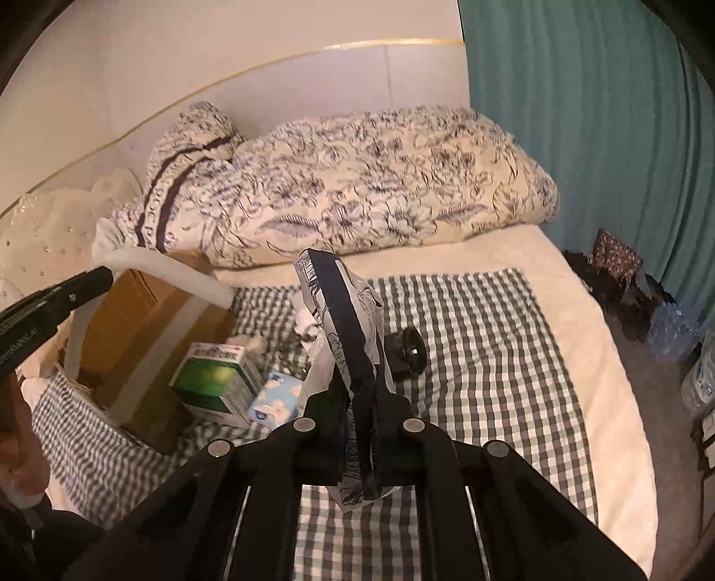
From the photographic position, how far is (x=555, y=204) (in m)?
0.56

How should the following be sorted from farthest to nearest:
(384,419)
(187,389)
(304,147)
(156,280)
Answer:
(304,147), (156,280), (187,389), (384,419)

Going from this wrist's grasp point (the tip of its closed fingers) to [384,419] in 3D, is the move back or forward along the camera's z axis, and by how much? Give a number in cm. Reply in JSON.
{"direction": "back", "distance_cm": 4.8}

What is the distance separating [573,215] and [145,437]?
1.83 meters

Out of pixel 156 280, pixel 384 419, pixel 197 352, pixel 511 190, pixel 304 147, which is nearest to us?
pixel 384 419

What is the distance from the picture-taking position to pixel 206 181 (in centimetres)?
55.6

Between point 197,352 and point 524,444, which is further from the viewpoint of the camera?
point 197,352

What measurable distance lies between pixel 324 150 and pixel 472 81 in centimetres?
78.7

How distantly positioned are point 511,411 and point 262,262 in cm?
53.4

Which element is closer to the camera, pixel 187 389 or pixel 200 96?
pixel 187 389

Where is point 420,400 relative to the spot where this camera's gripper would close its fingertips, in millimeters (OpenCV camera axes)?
(74, 82, 176)

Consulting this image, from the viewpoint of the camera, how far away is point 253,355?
358 millimetres

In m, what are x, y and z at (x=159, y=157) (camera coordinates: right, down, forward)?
(-0.688, -0.496, 0.680)

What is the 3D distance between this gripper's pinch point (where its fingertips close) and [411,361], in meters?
0.20

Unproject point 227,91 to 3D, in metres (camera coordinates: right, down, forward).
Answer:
(-0.621, -1.001, 0.932)

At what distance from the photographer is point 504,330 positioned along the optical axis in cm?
34.6

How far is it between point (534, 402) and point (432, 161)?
1.680 feet

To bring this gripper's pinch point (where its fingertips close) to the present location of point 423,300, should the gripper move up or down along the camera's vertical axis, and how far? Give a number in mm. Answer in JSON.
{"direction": "up", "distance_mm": 36}

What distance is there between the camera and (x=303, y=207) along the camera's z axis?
0.53 m

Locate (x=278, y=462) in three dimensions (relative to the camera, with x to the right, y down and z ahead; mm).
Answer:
(-20, 41, 59)

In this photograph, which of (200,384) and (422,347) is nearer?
(200,384)

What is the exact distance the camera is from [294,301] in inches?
17.99

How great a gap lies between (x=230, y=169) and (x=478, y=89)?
1.03 meters

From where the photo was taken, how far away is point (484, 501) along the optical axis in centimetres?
5.0

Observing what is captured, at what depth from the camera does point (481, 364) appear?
0.31m

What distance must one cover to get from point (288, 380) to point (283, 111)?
46.90 inches

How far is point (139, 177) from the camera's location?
1.26m
